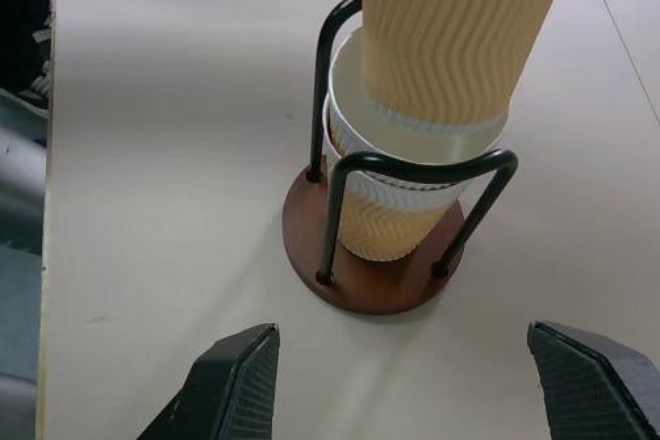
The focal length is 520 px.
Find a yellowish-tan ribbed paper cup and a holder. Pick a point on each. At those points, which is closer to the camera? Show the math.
Yellowish-tan ribbed paper cup: pixel (448, 36), depth ≈ 14.3 cm
Holder: pixel (366, 286), depth ≈ 28.2 cm
Compare the depths: 14.3 < 28.2
Answer: yellowish-tan ribbed paper cup
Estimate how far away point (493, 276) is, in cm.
30.2
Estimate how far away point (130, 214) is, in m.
0.290
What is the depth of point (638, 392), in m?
0.071
